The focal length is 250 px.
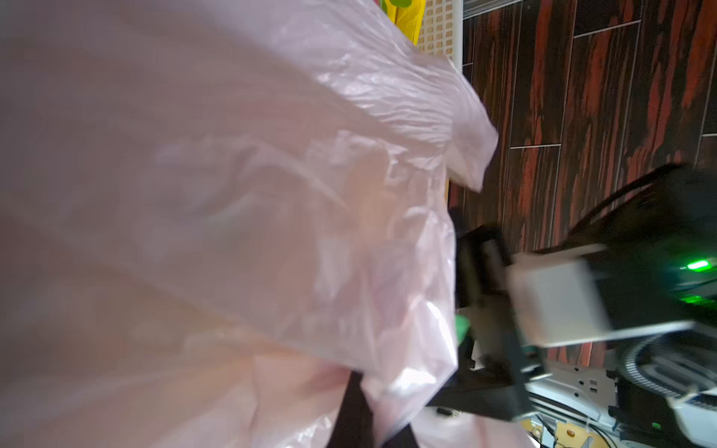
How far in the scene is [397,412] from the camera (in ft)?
0.214

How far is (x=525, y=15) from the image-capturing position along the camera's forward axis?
2.051 feet

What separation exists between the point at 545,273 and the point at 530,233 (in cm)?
67.0

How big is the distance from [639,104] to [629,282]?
0.701 meters

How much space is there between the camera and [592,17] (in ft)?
1.837

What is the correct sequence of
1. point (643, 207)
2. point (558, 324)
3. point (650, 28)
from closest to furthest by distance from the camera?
point (558, 324) < point (643, 207) < point (650, 28)

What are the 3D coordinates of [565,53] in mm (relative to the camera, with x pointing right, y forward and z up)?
(459, 591, 385)

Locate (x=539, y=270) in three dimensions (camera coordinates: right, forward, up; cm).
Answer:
(7.0, 10.4, -1.6)

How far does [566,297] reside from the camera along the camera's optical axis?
98 mm

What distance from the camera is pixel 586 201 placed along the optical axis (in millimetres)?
599

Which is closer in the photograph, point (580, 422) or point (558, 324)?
point (558, 324)

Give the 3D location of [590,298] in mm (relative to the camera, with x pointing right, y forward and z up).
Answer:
(83, 95, -25)

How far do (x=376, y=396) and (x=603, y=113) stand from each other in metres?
0.777

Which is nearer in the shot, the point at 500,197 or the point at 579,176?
the point at 579,176

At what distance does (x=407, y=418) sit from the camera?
0.065 meters

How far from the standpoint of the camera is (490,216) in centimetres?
72.0

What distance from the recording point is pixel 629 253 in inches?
3.78

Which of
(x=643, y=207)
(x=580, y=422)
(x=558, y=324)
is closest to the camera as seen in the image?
(x=558, y=324)

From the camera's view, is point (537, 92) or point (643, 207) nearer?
point (643, 207)

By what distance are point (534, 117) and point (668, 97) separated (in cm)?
22.8

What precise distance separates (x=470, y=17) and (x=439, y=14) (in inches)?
17.08

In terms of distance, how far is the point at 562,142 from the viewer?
61.2cm

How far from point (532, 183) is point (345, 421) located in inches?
29.46
